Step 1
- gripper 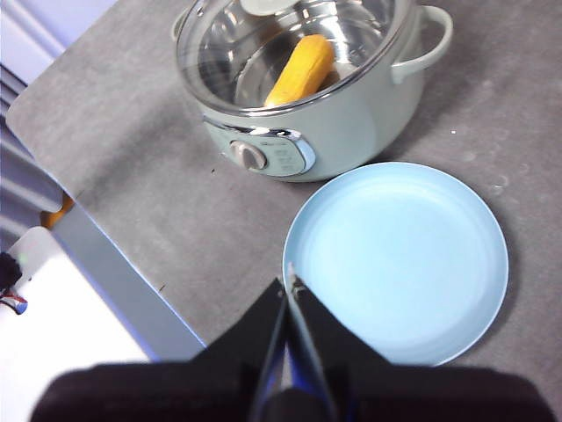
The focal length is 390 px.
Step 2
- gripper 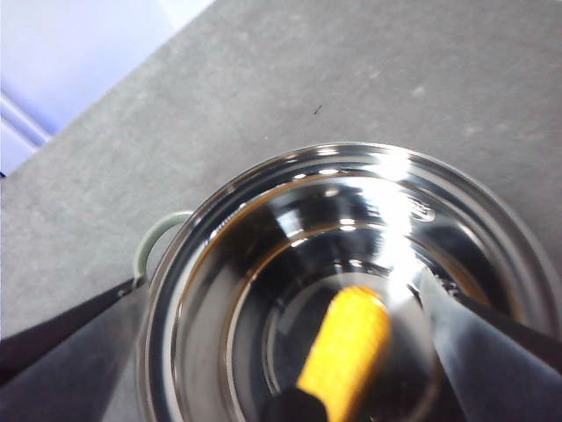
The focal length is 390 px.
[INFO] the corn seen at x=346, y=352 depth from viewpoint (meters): 0.248
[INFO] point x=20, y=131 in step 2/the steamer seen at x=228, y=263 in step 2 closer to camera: steamer seen at x=228, y=263 in step 2
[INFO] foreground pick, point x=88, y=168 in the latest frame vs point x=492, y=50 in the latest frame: point x=492, y=50 in the latest frame
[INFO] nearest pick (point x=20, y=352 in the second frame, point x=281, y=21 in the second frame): point x=20, y=352 in the second frame
